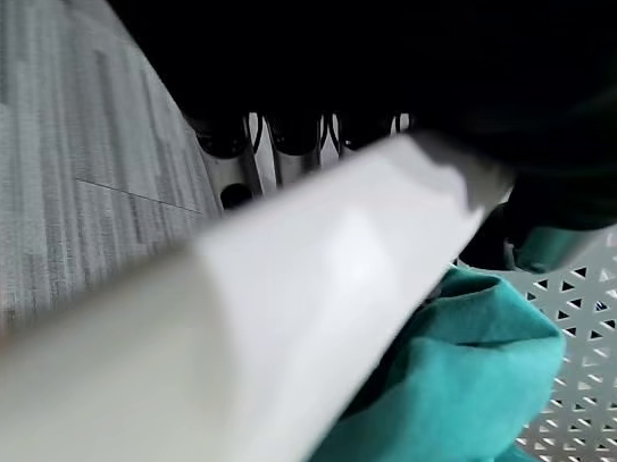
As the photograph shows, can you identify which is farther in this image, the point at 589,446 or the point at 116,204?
the point at 116,204

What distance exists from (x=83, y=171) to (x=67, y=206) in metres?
0.094

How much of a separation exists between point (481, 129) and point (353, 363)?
4.8 cm

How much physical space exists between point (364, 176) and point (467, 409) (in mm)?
66

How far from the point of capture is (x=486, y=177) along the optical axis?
7.4 centimetres

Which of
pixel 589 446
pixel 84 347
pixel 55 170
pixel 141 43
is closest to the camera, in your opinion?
pixel 84 347

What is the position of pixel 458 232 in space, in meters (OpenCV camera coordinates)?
(0.032, 0.000, 0.073)

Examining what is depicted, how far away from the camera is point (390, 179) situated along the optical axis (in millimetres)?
66

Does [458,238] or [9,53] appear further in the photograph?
[9,53]

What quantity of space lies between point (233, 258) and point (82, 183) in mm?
855

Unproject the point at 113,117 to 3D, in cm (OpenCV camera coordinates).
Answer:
(-45.9, -26.7, 91.0)

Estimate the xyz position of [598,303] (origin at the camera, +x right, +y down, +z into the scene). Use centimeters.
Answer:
(14.6, 3.6, 16.5)

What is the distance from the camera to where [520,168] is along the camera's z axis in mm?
66

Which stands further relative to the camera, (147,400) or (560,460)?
(560,460)

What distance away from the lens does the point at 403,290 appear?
0.065 meters

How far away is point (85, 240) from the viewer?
2.413 feet

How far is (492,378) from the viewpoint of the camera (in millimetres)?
88

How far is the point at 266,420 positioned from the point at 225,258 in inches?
0.98

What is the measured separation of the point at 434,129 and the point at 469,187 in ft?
0.046

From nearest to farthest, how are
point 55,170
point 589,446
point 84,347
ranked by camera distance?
point 84,347, point 589,446, point 55,170

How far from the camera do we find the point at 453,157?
0.235ft

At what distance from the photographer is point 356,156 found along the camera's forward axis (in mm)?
67

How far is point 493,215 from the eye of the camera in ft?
0.282
